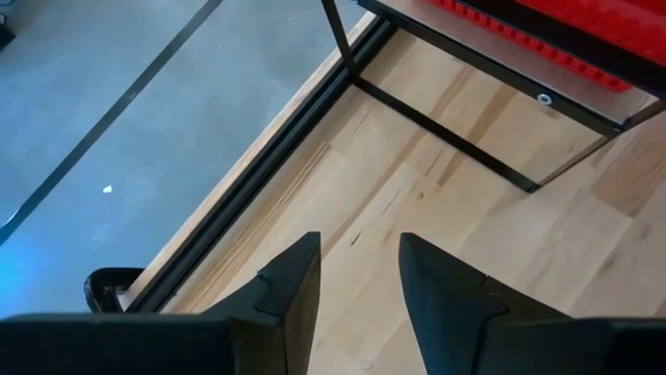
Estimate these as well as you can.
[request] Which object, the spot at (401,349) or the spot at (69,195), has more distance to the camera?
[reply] Probably the spot at (69,195).
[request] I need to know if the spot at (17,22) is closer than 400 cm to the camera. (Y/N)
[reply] Y
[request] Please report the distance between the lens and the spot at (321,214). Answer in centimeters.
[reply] The depth is 32.6 cm.
